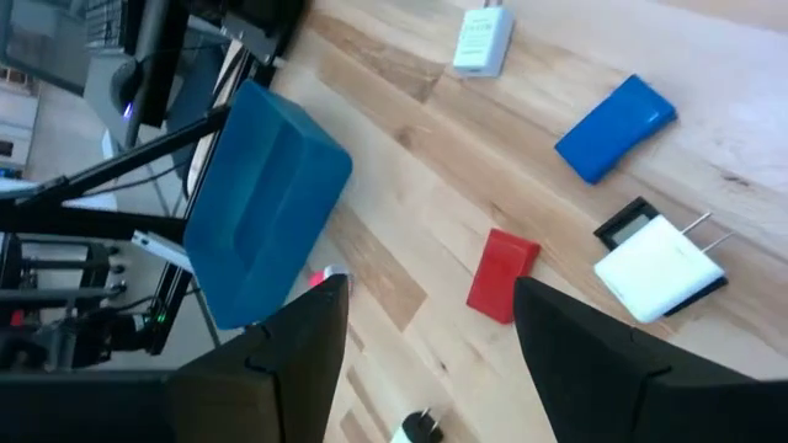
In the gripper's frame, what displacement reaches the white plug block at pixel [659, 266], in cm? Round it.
Right 12 cm, down 4 cm, forward 9 cm.
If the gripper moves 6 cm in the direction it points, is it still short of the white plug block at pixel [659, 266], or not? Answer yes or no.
Yes.
